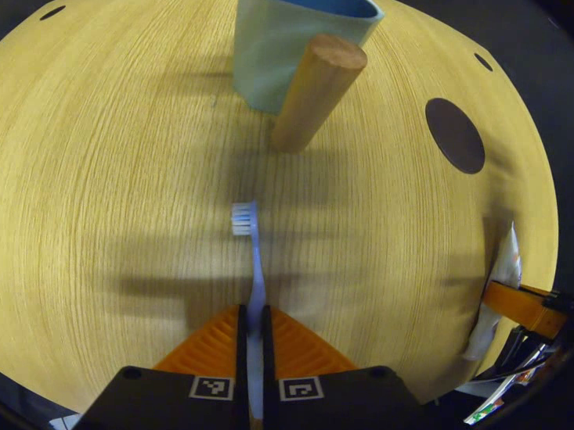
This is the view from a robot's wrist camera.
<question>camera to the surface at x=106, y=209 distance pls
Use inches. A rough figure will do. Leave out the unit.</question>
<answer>6</answer>
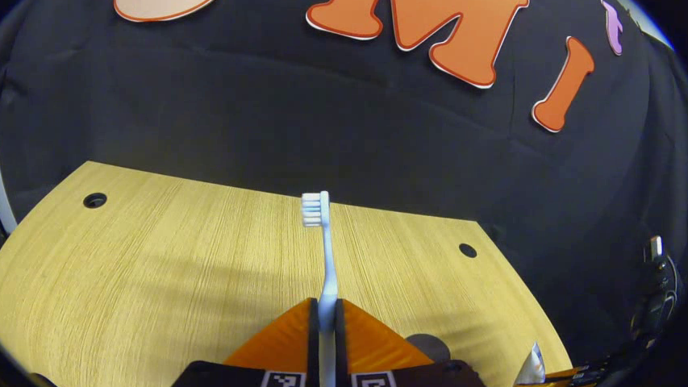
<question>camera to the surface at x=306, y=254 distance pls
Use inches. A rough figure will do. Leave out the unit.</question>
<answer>17</answer>
